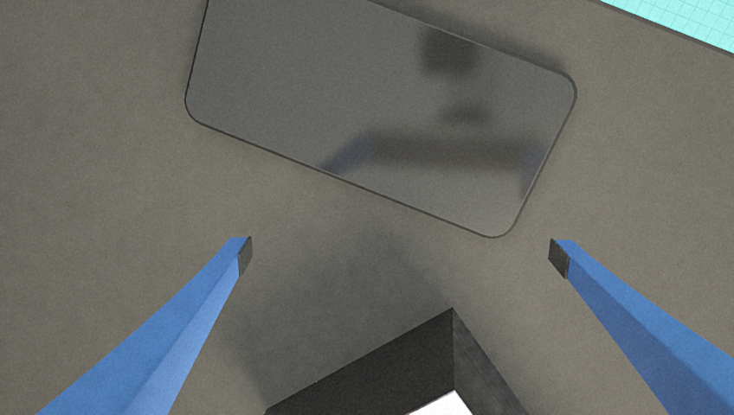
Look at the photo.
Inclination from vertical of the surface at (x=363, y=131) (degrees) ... 90°
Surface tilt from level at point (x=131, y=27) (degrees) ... 0°
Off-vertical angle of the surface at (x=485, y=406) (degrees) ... 0°
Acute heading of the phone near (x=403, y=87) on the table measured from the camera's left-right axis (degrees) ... 20°
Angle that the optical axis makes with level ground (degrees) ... 71°
